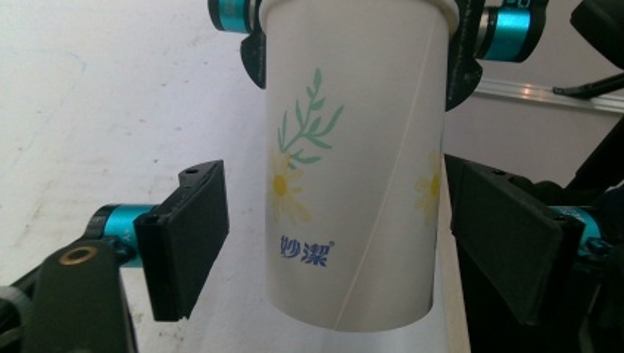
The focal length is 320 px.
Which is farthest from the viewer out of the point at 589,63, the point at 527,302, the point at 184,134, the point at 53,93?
the point at 589,63

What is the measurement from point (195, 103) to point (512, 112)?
3.890ft

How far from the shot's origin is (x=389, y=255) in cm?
6.9

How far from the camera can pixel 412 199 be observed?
69 mm

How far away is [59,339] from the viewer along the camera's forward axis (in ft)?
0.155

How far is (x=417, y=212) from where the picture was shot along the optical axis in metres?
0.070

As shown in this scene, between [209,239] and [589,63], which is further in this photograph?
[589,63]

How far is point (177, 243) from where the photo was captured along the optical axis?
76 millimetres

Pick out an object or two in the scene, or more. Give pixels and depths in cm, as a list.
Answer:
- cup [353, 183]: 6.5 cm

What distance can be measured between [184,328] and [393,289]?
0.476 ft

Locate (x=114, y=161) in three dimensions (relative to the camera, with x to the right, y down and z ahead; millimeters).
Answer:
(-145, -11, 233)

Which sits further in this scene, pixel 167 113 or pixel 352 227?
pixel 167 113

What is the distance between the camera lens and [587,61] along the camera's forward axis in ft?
3.636

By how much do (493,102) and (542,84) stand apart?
0.706 ft

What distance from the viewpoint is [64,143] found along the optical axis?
24.2cm

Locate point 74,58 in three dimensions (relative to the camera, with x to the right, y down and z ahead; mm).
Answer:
(-224, -111, 298)

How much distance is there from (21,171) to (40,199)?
0.109 ft

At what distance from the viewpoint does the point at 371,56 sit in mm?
64
